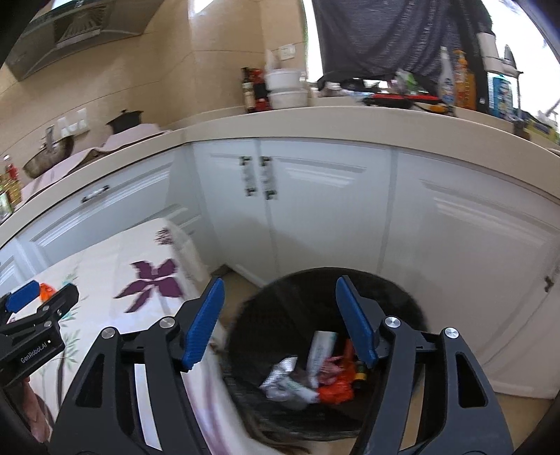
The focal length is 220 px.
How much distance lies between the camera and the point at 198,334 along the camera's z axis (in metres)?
0.078

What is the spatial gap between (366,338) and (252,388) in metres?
0.249

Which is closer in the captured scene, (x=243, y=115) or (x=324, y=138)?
(x=324, y=138)

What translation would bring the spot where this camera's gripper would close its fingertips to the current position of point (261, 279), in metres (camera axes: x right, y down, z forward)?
(-0.081, 0.185, 0.742)

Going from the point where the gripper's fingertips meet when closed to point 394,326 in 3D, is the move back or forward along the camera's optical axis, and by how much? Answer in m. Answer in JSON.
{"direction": "back", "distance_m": 0.059}

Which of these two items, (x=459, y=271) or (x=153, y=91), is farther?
(x=153, y=91)

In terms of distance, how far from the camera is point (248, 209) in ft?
2.263

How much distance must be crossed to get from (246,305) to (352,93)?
89.6 cm

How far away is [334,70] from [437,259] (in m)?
0.946

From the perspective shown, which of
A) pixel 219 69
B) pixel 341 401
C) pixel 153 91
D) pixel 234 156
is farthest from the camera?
pixel 153 91

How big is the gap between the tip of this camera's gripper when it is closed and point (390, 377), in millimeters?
89

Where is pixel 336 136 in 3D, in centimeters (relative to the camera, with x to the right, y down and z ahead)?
(10.0, -15.9, 35.4)

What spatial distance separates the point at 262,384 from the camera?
26.8cm

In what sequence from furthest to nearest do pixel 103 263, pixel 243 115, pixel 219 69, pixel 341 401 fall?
pixel 219 69 > pixel 243 115 > pixel 103 263 > pixel 341 401

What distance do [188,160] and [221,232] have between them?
0.341 m

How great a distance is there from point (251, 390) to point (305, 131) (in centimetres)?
44.5

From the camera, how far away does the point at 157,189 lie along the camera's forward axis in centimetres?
71.8

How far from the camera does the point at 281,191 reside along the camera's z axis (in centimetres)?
55.3

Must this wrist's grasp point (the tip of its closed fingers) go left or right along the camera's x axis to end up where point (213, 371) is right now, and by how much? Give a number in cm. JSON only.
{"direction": "left", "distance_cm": 6.5}

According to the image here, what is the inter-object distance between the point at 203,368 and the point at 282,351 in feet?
0.653

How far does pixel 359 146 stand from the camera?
356 millimetres

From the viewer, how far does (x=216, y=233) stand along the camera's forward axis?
0.973 m

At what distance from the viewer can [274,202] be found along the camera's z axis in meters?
0.592

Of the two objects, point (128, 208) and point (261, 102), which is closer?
point (128, 208)

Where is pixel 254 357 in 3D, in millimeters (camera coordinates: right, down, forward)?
(-40, 198, 282)

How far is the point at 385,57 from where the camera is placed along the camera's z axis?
63.0 centimetres

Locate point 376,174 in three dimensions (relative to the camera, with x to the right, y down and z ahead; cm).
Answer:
(17.5, -9.5, 36.3)
